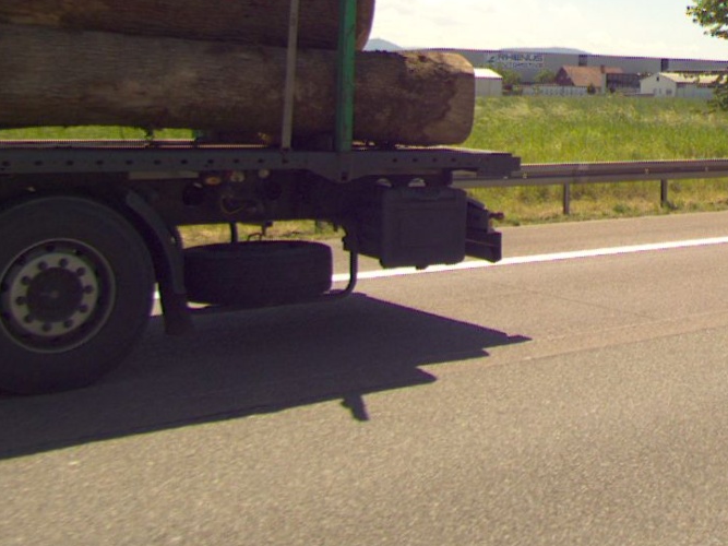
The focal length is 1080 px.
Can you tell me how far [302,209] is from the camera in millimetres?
7498

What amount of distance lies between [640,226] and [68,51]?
29.1ft

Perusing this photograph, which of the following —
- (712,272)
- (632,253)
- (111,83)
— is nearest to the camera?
(111,83)

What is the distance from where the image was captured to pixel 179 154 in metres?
6.57

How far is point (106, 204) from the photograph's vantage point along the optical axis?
6.52m

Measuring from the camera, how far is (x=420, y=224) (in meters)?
7.78

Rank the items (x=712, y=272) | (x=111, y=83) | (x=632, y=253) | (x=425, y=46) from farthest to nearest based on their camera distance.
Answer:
(x=632, y=253) > (x=712, y=272) > (x=425, y=46) > (x=111, y=83)

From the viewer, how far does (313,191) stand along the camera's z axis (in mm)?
7553

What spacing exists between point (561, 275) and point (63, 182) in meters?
4.43

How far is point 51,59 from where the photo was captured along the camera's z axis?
6214mm

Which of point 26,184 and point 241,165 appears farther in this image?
point 241,165

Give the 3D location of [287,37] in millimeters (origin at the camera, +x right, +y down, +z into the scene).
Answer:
(-491, -1482, 7264)

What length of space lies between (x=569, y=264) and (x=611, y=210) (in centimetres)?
531

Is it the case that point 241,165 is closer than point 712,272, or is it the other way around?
point 241,165

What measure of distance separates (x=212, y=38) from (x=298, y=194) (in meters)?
1.20

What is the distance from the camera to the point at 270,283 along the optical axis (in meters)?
7.18

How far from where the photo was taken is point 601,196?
56.7 feet

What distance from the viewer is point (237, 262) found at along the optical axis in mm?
6771

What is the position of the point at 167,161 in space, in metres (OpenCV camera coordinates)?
(-1.07, -0.62, 6.49)

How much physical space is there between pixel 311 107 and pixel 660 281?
3734 millimetres

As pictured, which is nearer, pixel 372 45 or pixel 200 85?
pixel 200 85

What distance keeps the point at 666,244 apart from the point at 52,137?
674cm

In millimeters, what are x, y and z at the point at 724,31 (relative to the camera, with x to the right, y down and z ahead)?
(9088, -5829, 26164)
